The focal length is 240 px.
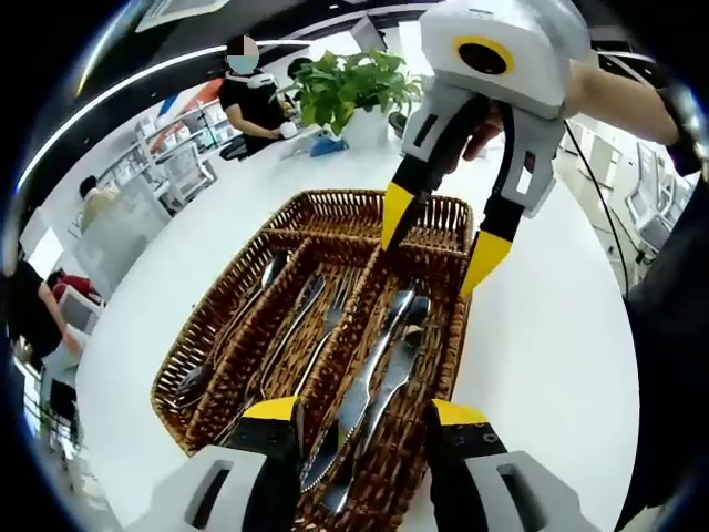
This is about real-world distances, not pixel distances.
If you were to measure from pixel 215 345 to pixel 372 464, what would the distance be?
21.3 centimetres

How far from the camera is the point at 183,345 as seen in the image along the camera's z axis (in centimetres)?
19.1

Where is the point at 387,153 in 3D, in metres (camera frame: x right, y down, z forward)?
(0.053, -0.340, 0.532)

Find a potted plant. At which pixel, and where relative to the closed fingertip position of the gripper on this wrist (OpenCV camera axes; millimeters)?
(343, 89), offset (-51, -513, 280)

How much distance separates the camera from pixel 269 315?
0.707 ft

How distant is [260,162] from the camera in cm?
74.9

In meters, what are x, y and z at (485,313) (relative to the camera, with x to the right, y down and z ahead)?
(0.118, 0.027, 0.211)

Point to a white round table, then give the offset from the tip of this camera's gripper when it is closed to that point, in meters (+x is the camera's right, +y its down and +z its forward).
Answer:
[554, 334], offset (0.193, -0.001, 0.053)

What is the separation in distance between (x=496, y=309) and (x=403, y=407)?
0.133 metres

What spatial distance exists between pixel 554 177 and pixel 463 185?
1.042ft

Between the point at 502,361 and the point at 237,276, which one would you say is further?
the point at 237,276

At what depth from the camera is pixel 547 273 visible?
225 millimetres

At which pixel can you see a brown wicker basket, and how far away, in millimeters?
[199, 334], 211 millimeters

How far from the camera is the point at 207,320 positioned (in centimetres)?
22.1

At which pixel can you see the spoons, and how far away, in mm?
(273,269), 263 mm

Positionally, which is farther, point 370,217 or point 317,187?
point 317,187

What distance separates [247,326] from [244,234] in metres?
0.272

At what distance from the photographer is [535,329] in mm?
186

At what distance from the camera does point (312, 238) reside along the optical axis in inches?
10.01

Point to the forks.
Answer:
(334, 318)

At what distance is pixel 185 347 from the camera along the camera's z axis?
0.634 ft

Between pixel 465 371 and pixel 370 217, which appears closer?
pixel 465 371
